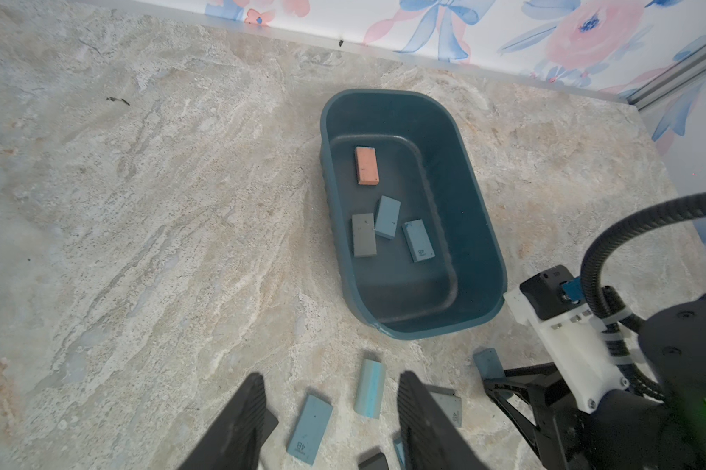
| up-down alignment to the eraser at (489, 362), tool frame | Down: 18.3 cm. |
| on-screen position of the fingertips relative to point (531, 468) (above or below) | Above. |
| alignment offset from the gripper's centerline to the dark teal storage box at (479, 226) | Right: 15.4 cm, down: 5.4 cm. |
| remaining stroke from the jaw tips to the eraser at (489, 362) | 15.1 cm. |
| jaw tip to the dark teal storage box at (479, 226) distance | 26.1 cm. |
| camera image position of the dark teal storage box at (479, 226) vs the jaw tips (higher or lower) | Higher. |
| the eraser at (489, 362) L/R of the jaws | Right. |
